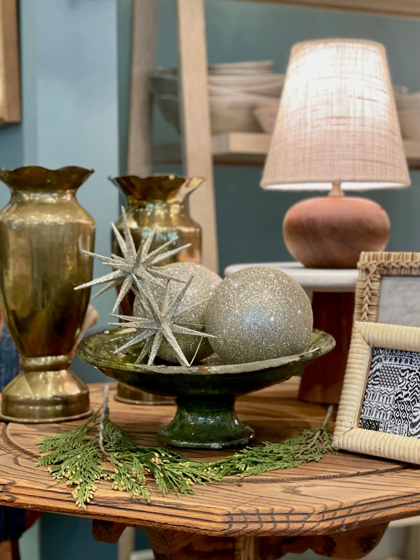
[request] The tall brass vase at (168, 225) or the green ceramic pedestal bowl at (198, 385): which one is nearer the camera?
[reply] the green ceramic pedestal bowl
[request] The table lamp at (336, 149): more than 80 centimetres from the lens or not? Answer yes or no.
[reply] yes
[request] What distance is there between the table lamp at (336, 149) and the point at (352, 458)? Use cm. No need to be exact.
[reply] approximately 49 centimetres
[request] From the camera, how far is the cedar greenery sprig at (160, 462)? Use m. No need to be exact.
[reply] approximately 1.21 metres
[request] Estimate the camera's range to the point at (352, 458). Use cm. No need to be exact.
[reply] approximately 127 centimetres
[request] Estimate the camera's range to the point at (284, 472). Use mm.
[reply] approximately 1226 millimetres
